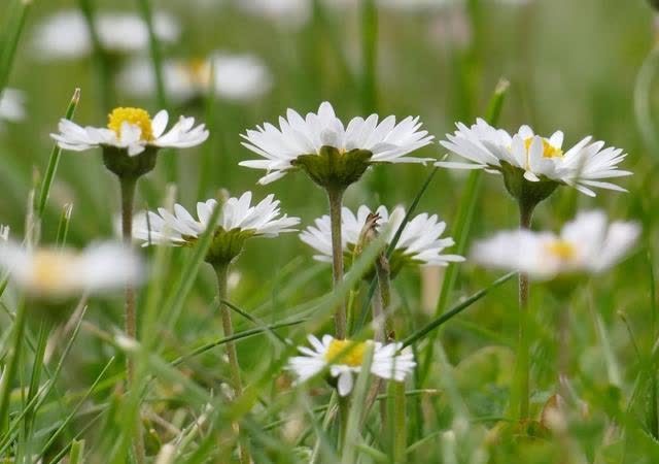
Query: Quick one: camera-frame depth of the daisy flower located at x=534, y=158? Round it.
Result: ~0.23 m
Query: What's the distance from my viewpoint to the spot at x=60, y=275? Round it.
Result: ~0.21 m
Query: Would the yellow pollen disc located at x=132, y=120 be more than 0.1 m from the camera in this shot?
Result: yes
